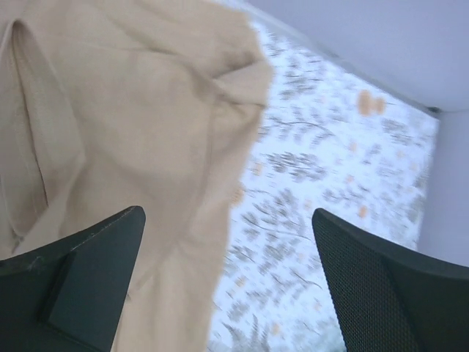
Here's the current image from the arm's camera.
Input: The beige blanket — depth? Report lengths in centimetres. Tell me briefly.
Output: Estimated at 22.6 cm.
